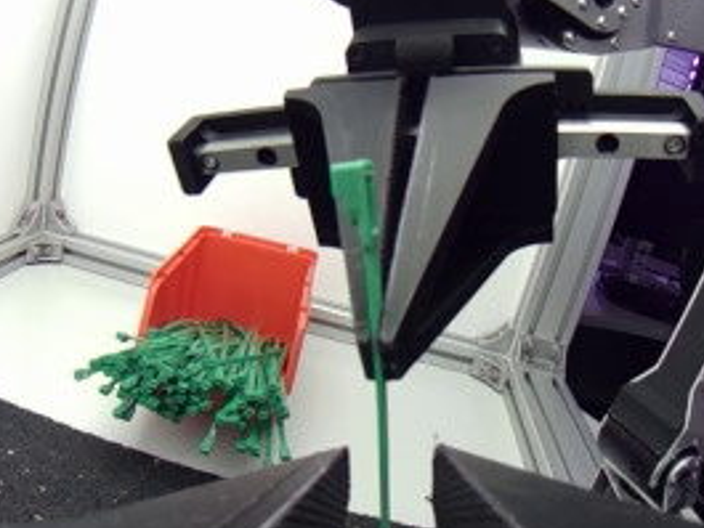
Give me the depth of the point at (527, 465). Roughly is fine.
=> approximately 58 cm
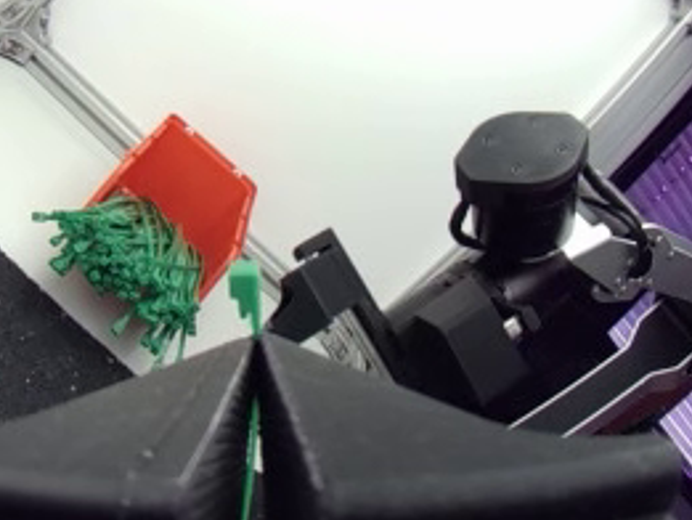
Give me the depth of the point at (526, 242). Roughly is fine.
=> approximately 28 cm
